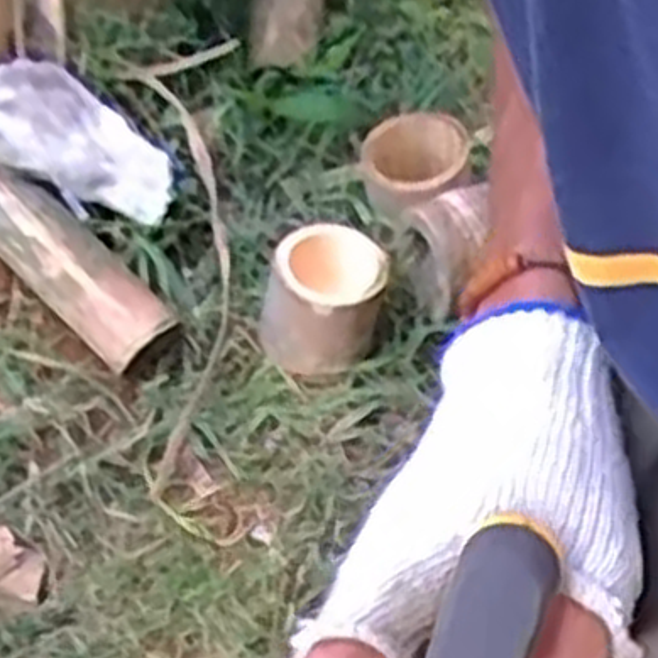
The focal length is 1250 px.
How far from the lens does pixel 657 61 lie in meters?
0.278

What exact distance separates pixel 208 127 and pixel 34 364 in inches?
9.25

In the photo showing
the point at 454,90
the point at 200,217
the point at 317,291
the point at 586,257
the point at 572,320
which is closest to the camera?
the point at 586,257

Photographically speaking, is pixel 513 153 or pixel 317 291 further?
pixel 317 291

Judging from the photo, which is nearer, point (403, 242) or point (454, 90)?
point (403, 242)

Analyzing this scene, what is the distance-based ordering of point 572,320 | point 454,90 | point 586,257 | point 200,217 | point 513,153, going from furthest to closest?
point 454,90 → point 200,217 → point 513,153 → point 572,320 → point 586,257

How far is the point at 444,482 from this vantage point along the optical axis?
38.2 cm

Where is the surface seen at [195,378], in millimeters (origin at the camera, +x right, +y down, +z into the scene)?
(-91, 34, 853)

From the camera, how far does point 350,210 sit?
0.986 metres

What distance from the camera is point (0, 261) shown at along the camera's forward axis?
88.6cm

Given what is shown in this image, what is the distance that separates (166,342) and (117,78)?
8.78 inches

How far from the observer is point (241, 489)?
2.663ft

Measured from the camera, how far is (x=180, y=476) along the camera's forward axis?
81.2 cm

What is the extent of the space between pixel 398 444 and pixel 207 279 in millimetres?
178

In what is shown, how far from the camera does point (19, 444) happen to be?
32.03 inches

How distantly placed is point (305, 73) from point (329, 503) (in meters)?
0.385

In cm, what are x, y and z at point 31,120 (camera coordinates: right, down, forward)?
(-20.4, -14.3, 86.4)

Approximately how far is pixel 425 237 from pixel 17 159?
0.943 ft

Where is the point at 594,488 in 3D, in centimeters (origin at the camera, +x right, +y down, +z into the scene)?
(7.7, 4.6, 36.5)

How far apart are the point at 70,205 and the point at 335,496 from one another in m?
0.279

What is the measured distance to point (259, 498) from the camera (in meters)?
0.810

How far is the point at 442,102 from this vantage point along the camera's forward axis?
103.3 cm

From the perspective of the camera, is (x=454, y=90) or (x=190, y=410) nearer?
(x=190, y=410)
